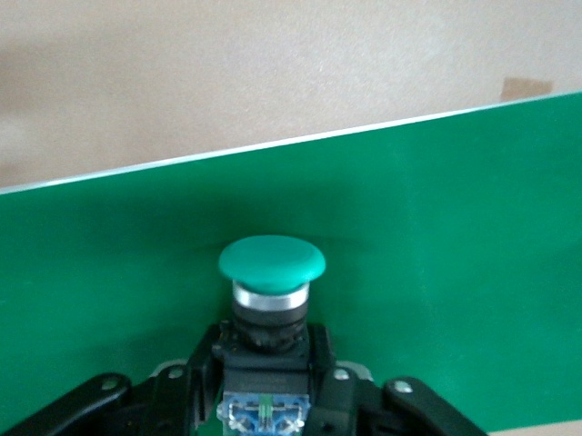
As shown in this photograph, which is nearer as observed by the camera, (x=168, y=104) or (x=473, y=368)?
(x=473, y=368)

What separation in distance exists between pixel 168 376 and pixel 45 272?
0.247ft

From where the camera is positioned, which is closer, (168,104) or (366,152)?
(366,152)

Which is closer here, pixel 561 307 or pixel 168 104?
pixel 561 307

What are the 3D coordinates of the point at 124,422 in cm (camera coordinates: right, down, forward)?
(-5.0, 6.0, 10.3)

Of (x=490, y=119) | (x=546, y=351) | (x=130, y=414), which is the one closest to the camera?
(x=130, y=414)

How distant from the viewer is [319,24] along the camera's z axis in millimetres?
192

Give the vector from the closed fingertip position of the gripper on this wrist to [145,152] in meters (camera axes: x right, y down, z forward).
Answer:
(-0.076, -0.099, 0.041)

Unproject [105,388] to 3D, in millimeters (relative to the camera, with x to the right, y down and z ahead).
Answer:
(-57, 51, 106)

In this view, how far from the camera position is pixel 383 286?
150 mm

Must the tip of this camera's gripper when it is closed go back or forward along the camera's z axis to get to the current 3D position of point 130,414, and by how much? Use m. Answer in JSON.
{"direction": "back", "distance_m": 0.059}

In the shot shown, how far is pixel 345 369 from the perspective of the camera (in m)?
0.118

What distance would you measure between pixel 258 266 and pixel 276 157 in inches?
1.70

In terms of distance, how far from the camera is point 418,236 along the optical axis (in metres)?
0.146

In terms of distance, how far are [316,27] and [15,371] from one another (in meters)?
0.223

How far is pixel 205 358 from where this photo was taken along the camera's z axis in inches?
5.07

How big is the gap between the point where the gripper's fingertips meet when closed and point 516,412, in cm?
12.0

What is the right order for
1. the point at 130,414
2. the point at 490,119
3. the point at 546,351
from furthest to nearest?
the point at 546,351 → the point at 490,119 → the point at 130,414

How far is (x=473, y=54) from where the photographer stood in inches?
7.73

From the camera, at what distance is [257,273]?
124 millimetres

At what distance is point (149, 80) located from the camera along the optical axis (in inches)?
7.73

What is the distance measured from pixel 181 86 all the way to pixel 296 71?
0.214ft

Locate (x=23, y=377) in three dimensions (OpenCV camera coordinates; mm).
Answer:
(-121, 71, 156)

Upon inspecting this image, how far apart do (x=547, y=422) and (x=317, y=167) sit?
0.535 feet

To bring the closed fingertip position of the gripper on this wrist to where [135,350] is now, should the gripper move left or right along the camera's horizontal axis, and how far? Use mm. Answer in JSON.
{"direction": "left", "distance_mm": 59}

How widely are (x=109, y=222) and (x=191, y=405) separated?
8.0 centimetres

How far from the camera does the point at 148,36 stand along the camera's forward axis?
19.1 centimetres
